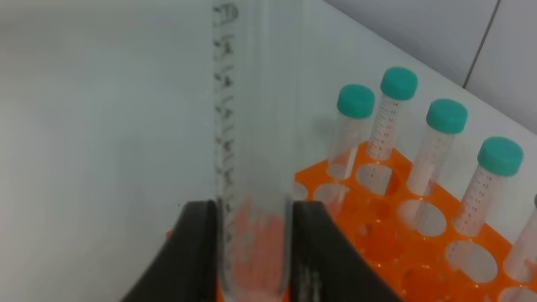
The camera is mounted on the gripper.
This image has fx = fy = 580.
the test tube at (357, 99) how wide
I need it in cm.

1.7 cm.

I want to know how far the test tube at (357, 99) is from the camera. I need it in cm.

33.6 cm.

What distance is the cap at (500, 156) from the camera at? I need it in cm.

30.5 cm.

